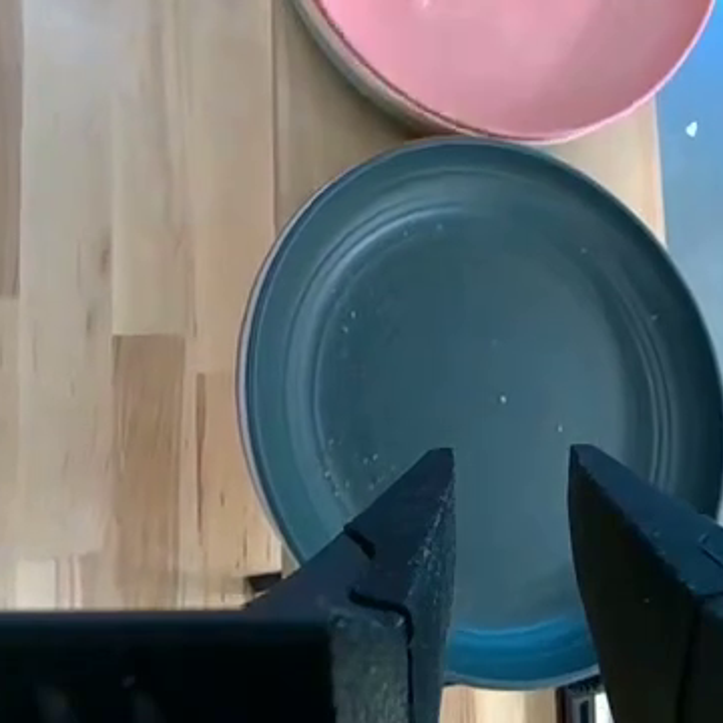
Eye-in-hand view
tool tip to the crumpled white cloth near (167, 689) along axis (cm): Not in frame.
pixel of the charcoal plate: (489, 382)
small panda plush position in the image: Can't see any small panda plush.
